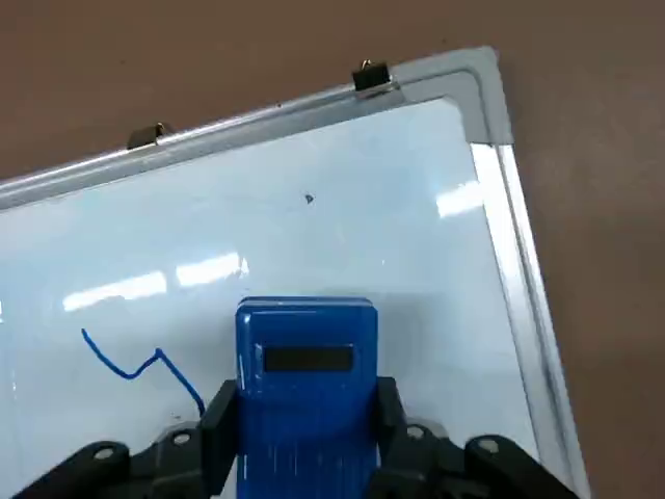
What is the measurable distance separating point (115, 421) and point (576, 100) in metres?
0.279

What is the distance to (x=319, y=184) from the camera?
19.4 cm

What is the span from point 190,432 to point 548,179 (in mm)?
178

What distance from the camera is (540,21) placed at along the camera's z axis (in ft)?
0.619

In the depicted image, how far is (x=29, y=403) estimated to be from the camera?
22.0cm

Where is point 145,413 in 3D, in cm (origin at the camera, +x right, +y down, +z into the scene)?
(-9.7, 8.4, 20.7)

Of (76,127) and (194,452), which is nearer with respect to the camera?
(194,452)

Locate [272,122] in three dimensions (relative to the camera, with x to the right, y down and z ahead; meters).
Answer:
(-0.030, -0.063, 0.197)

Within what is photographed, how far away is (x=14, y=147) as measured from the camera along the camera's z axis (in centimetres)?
24.0

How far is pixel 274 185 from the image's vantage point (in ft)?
0.650

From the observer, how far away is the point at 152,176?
211mm

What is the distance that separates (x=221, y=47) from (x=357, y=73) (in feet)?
0.276

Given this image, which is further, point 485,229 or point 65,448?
point 65,448

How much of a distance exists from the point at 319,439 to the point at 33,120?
0.247m

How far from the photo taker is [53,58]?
238 millimetres

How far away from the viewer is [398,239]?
7.32 inches

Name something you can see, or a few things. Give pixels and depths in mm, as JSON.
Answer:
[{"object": "eraser", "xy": [303, 384], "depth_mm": 139}, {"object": "thin blue squiggle", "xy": [143, 366], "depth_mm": 208}]
